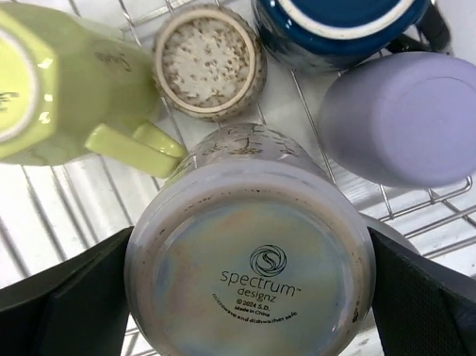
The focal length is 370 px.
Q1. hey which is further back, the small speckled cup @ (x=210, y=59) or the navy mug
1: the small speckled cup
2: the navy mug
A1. 1

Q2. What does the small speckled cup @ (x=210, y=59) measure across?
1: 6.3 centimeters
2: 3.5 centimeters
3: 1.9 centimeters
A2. 1

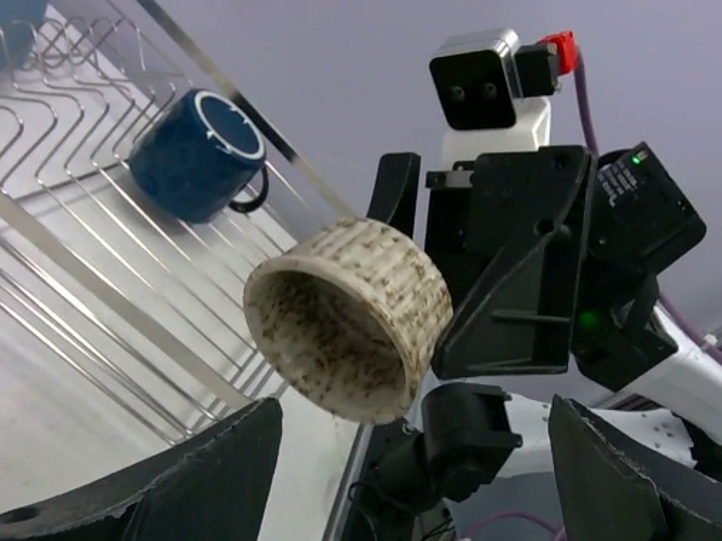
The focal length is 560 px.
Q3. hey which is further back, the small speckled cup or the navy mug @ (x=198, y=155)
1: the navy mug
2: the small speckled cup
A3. 1

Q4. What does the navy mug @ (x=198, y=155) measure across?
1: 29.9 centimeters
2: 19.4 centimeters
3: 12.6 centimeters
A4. 3

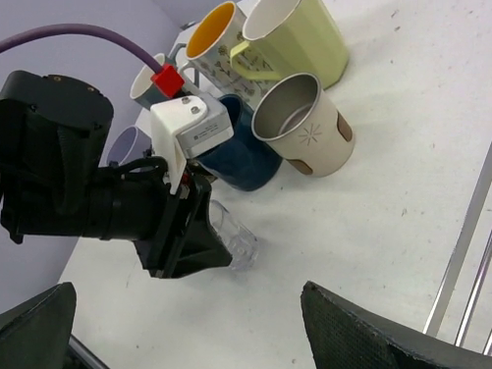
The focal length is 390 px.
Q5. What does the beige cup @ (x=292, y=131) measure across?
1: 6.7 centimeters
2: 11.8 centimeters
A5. 1

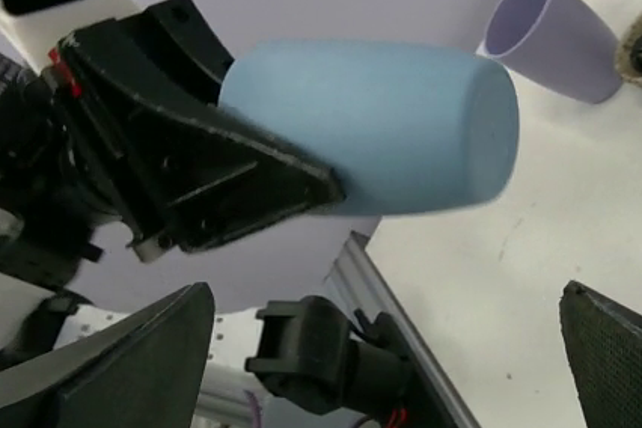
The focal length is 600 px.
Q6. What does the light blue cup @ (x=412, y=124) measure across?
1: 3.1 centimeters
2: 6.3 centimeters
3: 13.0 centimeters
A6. 2

